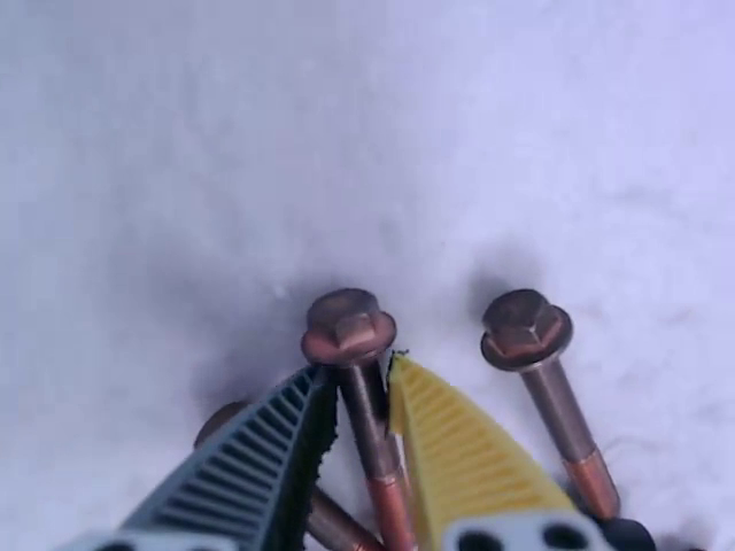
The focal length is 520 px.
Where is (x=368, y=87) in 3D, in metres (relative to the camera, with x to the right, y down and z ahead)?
(0.000, -0.041, 0.111)

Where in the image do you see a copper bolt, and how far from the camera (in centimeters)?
(349, 328), 11.0 centimeters

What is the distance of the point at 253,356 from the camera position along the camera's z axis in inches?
5.07

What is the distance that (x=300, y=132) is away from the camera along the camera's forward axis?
0.369ft

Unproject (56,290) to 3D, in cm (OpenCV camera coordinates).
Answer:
(-7.1, 0.3, 11.8)

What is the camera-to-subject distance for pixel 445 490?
0.09 metres

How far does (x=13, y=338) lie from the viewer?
12.1 cm

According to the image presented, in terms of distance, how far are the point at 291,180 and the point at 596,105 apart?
71 mm

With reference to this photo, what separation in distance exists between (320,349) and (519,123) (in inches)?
2.66

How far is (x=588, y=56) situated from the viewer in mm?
114

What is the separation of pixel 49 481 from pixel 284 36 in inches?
4.91

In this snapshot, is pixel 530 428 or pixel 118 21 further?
pixel 530 428

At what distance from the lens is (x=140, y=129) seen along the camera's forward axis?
0.357 ft

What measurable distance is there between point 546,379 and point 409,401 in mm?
39

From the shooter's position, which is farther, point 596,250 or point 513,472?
point 596,250

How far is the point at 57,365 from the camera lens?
0.12m

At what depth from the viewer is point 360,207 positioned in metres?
0.12

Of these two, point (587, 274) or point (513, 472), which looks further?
point (587, 274)
